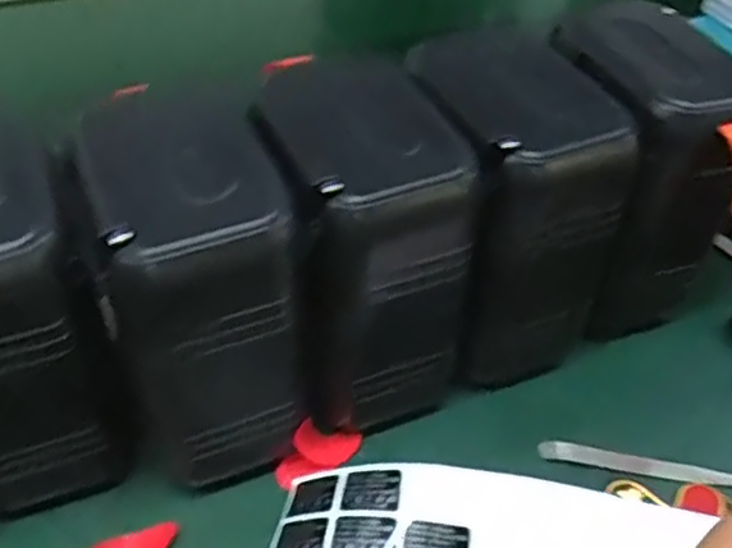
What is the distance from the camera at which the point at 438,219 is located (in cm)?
31.0

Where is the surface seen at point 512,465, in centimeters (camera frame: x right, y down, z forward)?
(7.5, 9.7, 39.4)

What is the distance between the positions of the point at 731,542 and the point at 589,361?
0.22m

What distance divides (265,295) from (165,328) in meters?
0.04

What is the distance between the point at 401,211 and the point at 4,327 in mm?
152

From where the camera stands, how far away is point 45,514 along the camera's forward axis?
0.35 m

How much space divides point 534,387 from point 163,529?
20.2 cm

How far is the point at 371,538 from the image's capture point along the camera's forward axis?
0.33m

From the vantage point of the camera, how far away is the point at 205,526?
355 mm

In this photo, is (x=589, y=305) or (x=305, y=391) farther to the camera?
(x=589, y=305)

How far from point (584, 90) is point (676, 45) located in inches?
2.94

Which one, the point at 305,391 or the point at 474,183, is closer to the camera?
the point at 474,183

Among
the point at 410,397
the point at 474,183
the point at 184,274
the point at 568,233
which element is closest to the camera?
the point at 184,274

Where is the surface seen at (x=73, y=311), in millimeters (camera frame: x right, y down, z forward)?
(-108, 14, 285)

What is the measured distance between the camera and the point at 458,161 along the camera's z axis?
312 millimetres

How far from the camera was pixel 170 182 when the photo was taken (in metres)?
0.30

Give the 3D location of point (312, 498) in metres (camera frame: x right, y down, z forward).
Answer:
(-0.024, 0.103, 0.355)

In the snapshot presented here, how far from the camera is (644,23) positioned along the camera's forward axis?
407 mm

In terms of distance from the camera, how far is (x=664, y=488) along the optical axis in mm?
380

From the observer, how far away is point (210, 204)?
0.28 metres

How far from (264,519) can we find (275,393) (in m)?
0.06

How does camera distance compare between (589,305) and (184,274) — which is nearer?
(184,274)

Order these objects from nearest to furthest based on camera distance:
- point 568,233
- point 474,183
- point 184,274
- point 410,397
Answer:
point 184,274
point 474,183
point 568,233
point 410,397
